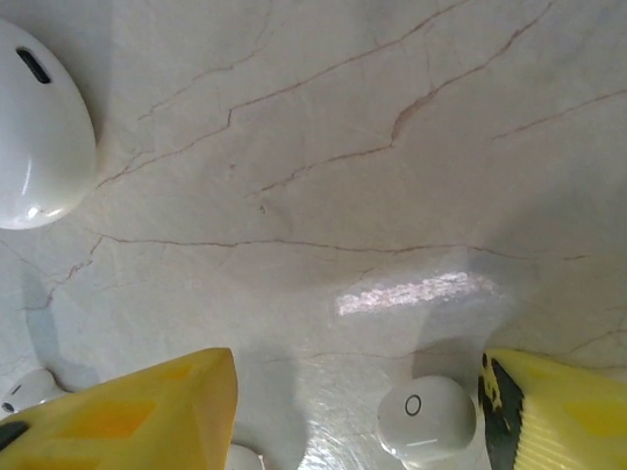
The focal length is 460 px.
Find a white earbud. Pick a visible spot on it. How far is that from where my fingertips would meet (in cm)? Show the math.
Where the fingertips would meet: at (356, 371), depth ~ 9.3 cm
White earbud: at (428, 413), depth ~ 9.4 cm
Ahead = object depth - fingertip depth = 9.4 - 9.3 = 0.1 cm
Right of the fingertips ~ 1.5 cm
Down from the fingertips ~ 0.9 cm
Total distance = sqrt(ahead**2 + right**2 + down**2) = sqrt(0.1**2 + 1.5**2 + 0.9**2) = 1.8 cm
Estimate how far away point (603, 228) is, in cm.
7.3
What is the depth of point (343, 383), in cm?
11.0
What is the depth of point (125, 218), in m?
0.12
